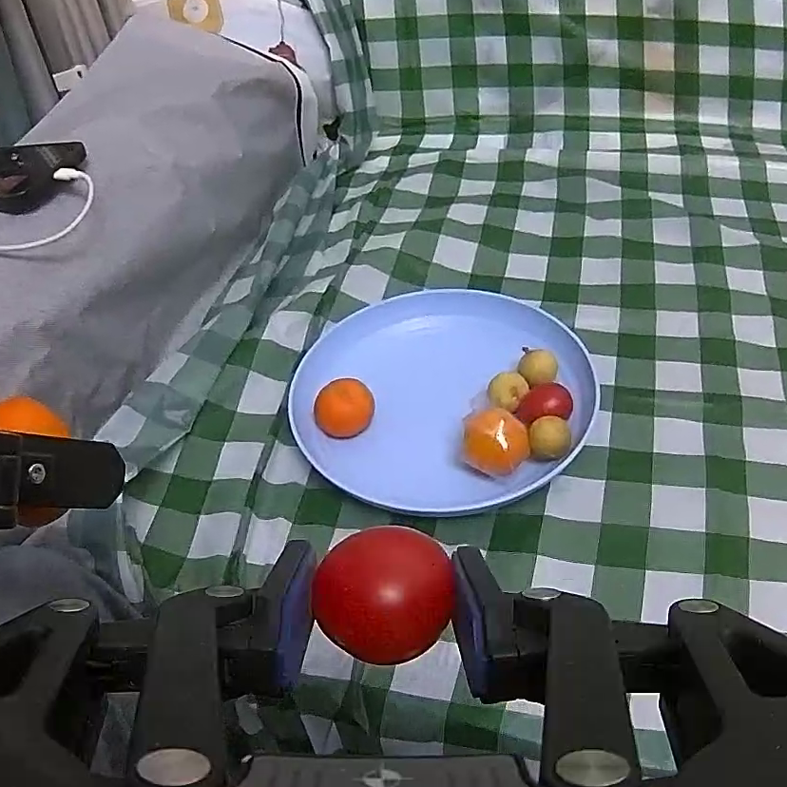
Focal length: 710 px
Along a one-metre shelf, which could you line up fewer of, end to end: the blue plate @ <430, 352> or the orange @ <345, 407>?
A. the orange B. the blue plate
B. the blue plate
Would the orange @ <345, 407> slide through a gap that the blue plate @ <430, 352> only barely fits through?
A. no B. yes
B. yes
Assuming the red tomato @ <382, 591> and the orange @ <345, 407> were identical in real size, which would cover more pixels, the orange @ <345, 407> or the red tomato @ <382, 591>?
A. the red tomato B. the orange
A. the red tomato
Which is nearer to bumping into the bottom border of the picture: the red tomato @ <382, 591> or the small yellowish fruit @ <504, 390>?
A. the small yellowish fruit B. the red tomato
B. the red tomato
Looking from the camera, on which side of the orange @ <345, 407> would you fail to find the small yellowish fruit @ <504, 390>, right or left?
A. left B. right
A. left
If the two were slid sideways, each keeping its distance from the camera, until they overlapped in the picture, which of the orange @ <345, 407> or the red tomato @ <382, 591> would be on top?
A. the orange B. the red tomato
B. the red tomato
